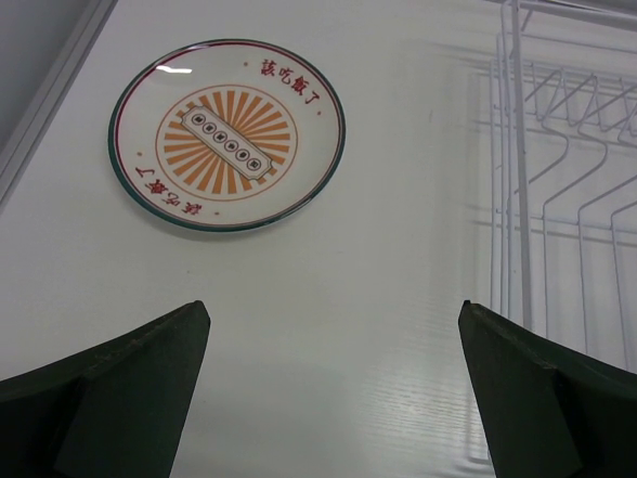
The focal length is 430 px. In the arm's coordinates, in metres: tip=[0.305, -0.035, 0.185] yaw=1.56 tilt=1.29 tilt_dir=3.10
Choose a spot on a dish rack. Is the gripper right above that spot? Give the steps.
Dish rack: pixel (590, 186)
Where the gripper would land: (317, 385)
Gap right in the image ≈ 0.256 m
Gap up in the image ≈ 0.183 m
Image right, in the arm's axes = (cos(yaw), sin(yaw)) = (cos(1.56), sin(1.56)) = (0.011, 1.000)
Image up, in the arm's axes = (-sin(yaw), cos(yaw)) = (-1.000, 0.011)
Move = gap right × image right + gap up × image up = 0.256 × (0.011, 1.000) + 0.183 × (-1.000, 0.011) = (-0.180, 0.258) m
Goal = tip + move = (0.305, -0.035) + (-0.180, 0.258) = (0.125, 0.223) m
Length of the move = √((-0.180)² + 0.258²) = 0.315 m
Lined up (within 0.02 m)? 0.315 ≥ 0.02, so no
